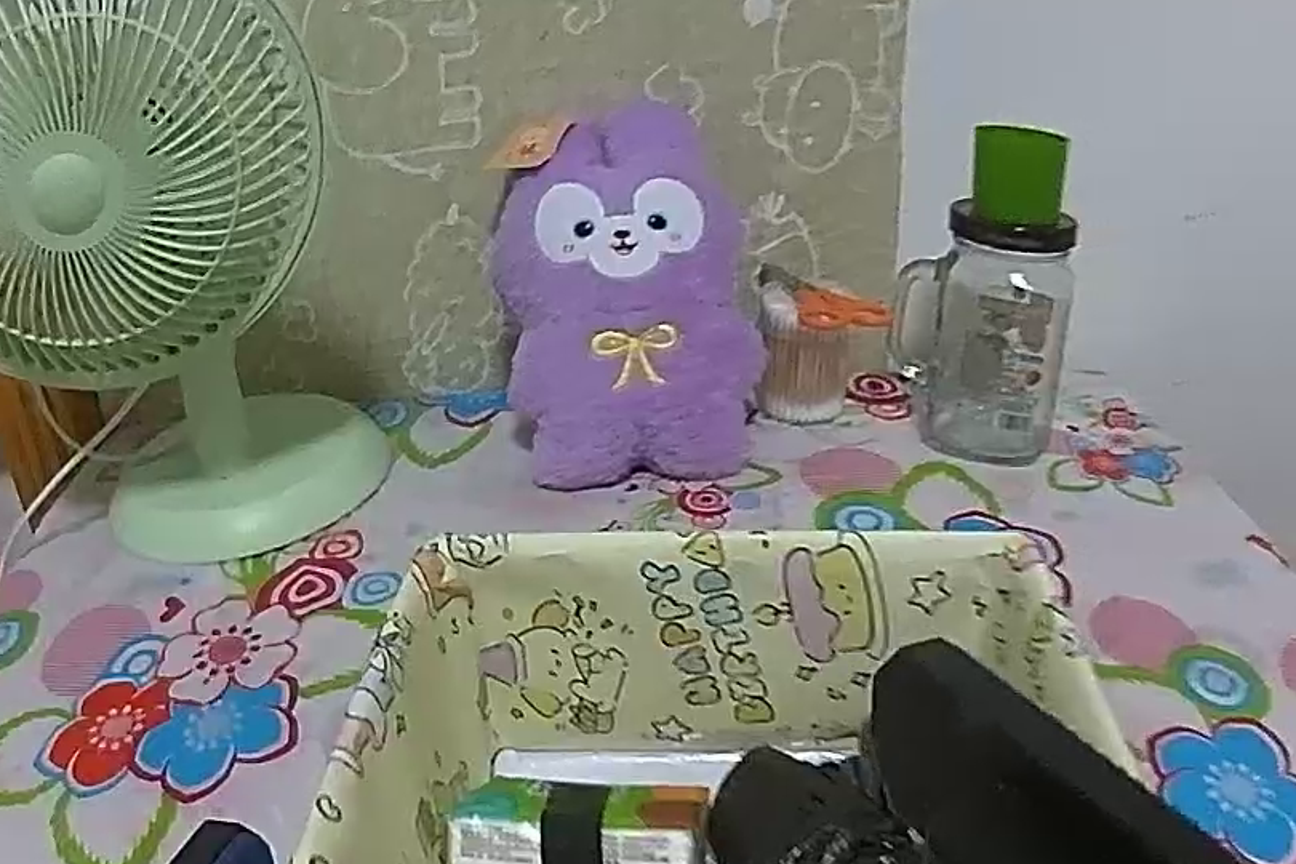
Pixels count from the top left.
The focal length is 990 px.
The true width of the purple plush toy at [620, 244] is 12.2 cm.
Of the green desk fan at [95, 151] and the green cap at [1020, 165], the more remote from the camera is the green cap.
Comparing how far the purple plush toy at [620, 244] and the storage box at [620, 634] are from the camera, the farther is the purple plush toy.
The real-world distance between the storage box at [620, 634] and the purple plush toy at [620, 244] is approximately 26.5 cm.
